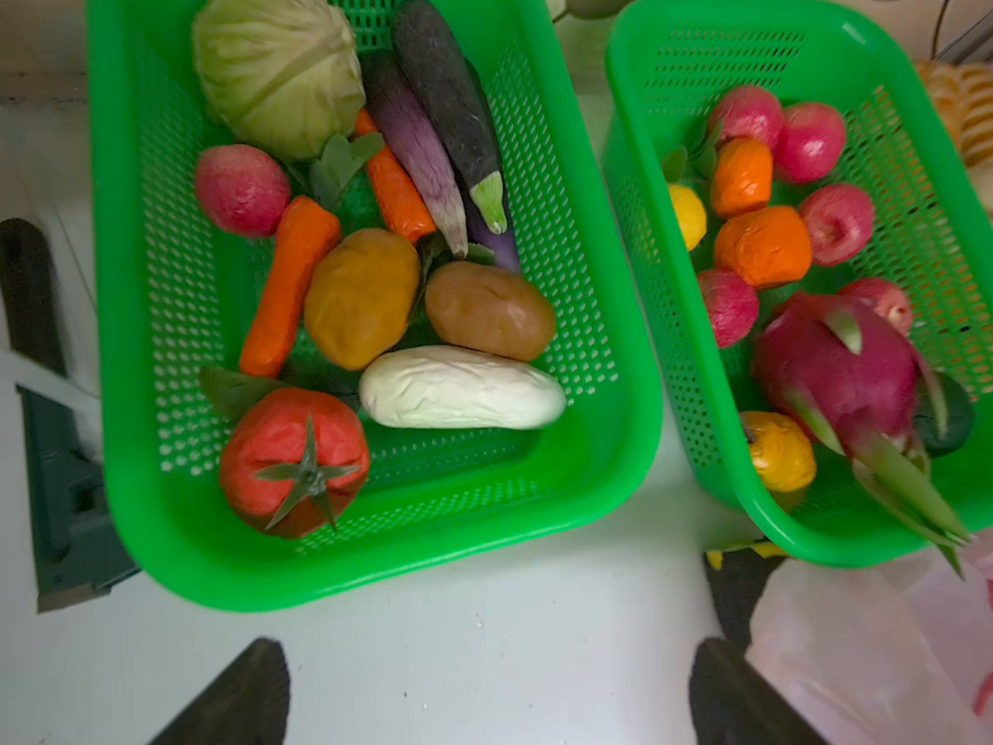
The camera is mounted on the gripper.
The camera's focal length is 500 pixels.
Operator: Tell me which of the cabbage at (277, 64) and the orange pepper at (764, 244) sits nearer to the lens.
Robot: cabbage
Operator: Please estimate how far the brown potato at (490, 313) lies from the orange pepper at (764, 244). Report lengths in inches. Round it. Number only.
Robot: 8
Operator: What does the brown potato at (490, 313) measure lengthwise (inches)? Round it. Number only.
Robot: 3
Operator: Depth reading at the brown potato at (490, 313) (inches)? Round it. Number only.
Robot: 12
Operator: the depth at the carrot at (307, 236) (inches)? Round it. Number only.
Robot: 12
